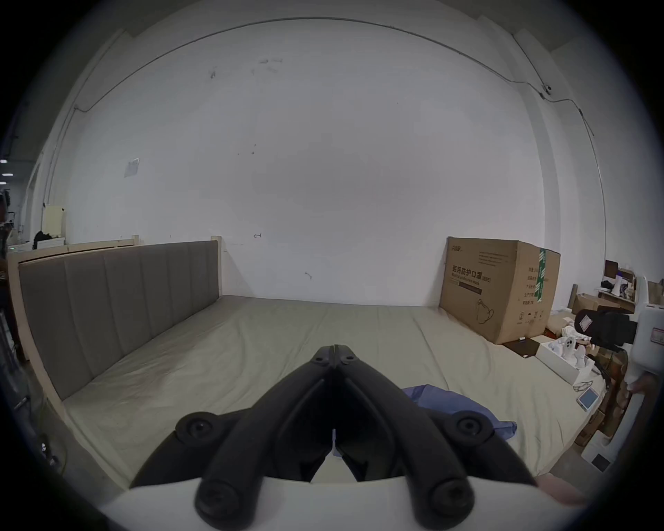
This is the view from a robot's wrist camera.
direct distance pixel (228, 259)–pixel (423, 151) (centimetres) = 149
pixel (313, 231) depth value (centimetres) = 116
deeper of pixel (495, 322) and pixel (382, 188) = pixel (382, 188)
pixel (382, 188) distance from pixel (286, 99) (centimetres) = 94
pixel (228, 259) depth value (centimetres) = 116
